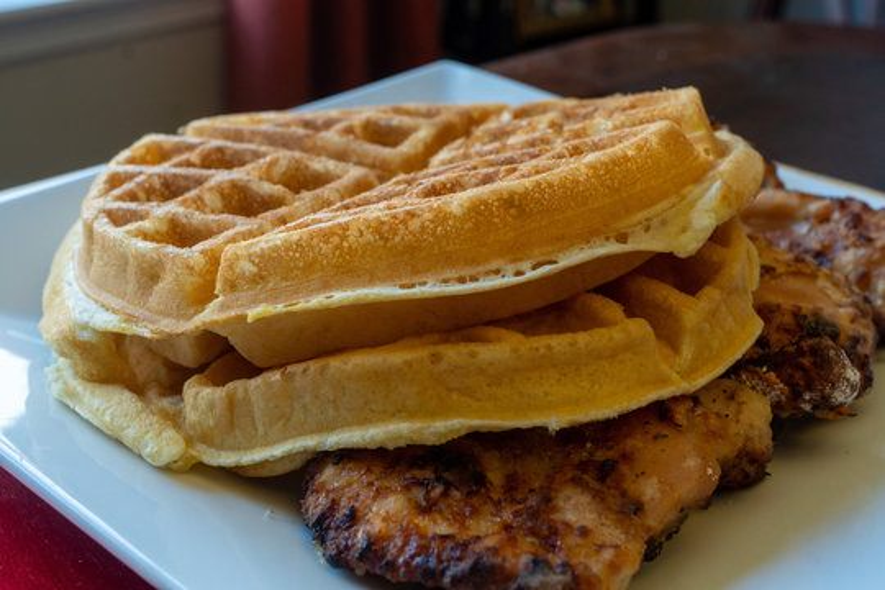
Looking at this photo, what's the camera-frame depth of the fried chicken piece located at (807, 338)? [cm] 39.8cm
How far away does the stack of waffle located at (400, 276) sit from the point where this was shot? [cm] 36.0cm
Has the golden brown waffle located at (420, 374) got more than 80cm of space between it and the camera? no
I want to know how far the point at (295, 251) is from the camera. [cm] 36.5cm
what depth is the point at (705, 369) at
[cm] 37.8cm
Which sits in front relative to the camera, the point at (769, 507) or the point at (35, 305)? the point at (769, 507)
